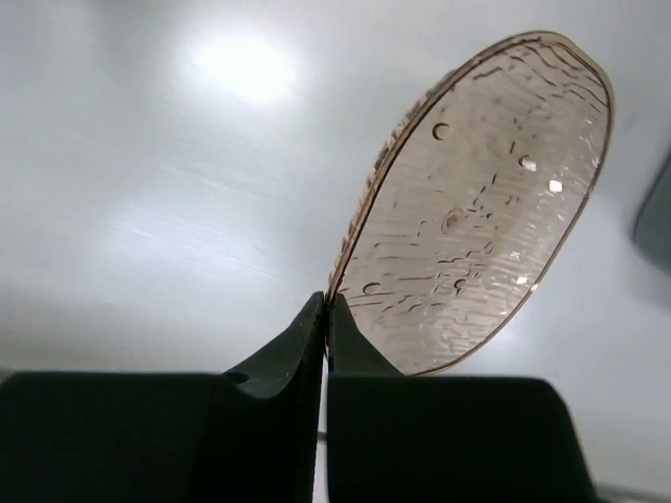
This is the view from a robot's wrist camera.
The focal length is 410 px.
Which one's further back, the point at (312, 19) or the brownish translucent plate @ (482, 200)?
point at (312, 19)
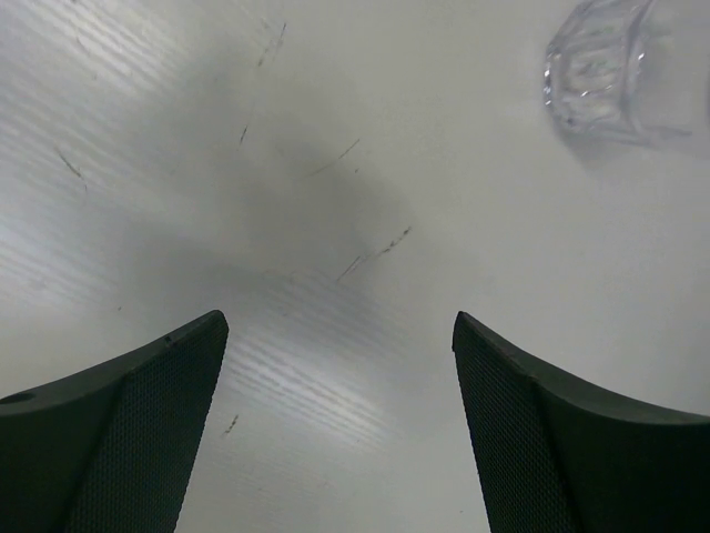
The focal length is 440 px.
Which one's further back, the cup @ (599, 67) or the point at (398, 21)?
cup @ (599, 67)
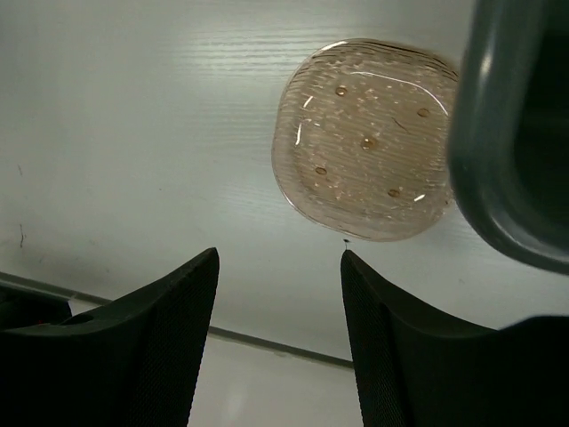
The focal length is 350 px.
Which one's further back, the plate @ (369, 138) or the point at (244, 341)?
point at (244, 341)
